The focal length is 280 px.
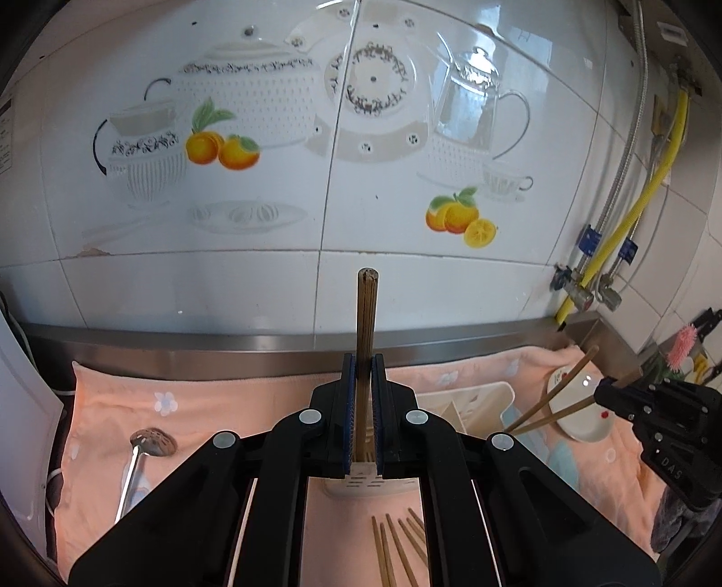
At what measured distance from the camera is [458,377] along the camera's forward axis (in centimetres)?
40.5

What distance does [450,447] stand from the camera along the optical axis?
2.49 inches

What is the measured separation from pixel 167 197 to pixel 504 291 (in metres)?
0.42

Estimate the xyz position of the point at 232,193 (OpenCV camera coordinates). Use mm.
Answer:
(-112, -84, 208)

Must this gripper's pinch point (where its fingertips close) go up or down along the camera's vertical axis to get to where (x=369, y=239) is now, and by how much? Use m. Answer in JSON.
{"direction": "up", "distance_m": 0.086}

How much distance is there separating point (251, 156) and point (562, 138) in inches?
13.55

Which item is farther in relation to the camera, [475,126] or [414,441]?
[475,126]

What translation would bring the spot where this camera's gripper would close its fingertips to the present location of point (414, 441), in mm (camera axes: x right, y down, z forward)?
(15, 9, -59)

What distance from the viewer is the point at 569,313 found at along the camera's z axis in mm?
441

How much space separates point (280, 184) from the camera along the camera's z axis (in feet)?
0.71

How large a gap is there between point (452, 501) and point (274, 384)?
0.983 ft

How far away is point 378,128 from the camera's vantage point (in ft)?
0.67

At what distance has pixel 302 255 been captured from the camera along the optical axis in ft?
0.86

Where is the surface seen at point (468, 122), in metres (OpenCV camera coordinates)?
(0.098, -0.159, 0.213)

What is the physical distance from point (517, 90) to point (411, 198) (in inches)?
6.73

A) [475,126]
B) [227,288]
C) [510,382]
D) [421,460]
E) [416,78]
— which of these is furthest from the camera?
[510,382]

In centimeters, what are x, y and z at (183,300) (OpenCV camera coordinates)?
(-19.6, 0.9, 25.6)

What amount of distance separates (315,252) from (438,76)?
203 millimetres

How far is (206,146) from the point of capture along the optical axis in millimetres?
177

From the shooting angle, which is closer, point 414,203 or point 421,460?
point 421,460

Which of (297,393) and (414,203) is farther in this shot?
(297,393)

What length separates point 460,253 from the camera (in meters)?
0.30

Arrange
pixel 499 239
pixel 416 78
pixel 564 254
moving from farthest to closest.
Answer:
pixel 564 254 → pixel 499 239 → pixel 416 78

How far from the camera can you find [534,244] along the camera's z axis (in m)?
0.33

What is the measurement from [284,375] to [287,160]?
24.1 centimetres

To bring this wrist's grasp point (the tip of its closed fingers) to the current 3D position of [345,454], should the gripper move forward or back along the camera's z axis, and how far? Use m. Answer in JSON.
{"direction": "back", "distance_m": 0.064}

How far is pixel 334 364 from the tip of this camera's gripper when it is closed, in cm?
20.6
